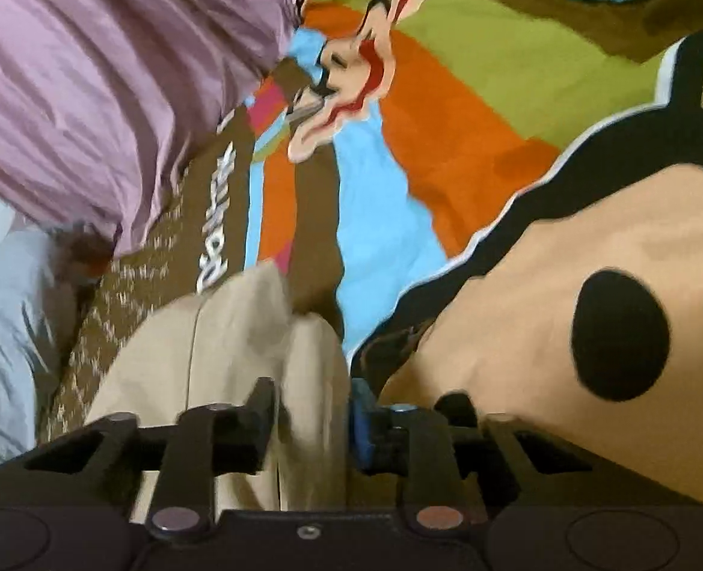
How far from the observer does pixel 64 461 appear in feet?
0.226

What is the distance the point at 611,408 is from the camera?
4.17 inches

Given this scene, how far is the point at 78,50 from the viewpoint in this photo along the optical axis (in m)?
0.871

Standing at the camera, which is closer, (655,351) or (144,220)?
(655,351)

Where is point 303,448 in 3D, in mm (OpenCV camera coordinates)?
(-13, 45, 117)

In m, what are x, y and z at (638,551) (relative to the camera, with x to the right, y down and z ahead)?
(0.043, 0.038, 0.047)

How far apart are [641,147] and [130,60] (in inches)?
46.29

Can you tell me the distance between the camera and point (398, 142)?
33.3cm

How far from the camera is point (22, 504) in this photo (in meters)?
0.048

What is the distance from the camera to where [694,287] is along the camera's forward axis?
3.93 inches

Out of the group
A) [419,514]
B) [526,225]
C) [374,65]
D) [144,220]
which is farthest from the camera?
[144,220]

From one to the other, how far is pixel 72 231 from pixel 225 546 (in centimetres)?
151.0

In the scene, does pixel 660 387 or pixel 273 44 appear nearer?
pixel 660 387

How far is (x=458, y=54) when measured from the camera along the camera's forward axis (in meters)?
0.295

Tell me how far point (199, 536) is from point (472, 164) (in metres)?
0.238

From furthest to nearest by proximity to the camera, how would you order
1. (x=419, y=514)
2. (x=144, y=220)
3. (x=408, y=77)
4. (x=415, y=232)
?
(x=144, y=220) > (x=408, y=77) > (x=415, y=232) > (x=419, y=514)

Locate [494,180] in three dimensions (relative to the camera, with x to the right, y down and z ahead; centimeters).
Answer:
(7.7, -5.6, 22.9)

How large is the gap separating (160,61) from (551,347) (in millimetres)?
1208

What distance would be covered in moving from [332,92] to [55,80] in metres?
0.820

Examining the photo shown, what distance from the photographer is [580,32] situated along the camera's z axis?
0.730 ft

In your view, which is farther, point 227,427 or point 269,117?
point 269,117

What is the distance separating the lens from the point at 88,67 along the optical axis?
0.893 metres

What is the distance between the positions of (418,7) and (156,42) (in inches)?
36.92
